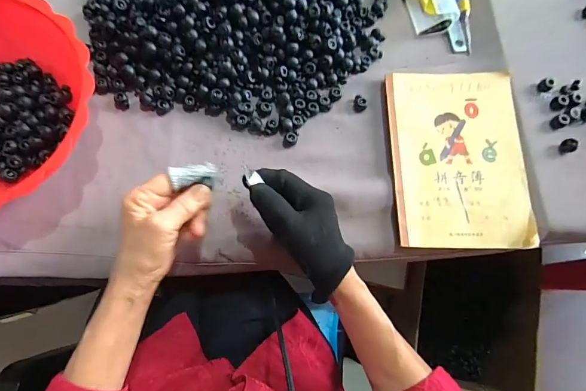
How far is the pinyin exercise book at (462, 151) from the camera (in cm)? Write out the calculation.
Opposite edges: (462, 73), (462, 249)
Actual span ≈ 19.5 cm
Apparent span = 249 - 73 = 176 px
Focal length ≈ 350 px
Depth = focal length · actual span / apparent span = 350 · 19.5 / 176 = 38.8 cm
